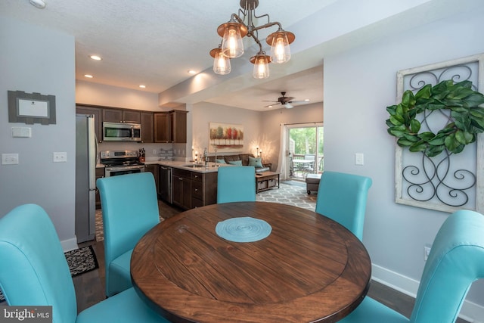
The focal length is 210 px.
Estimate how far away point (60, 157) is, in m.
2.586
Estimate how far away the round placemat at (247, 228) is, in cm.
135.7
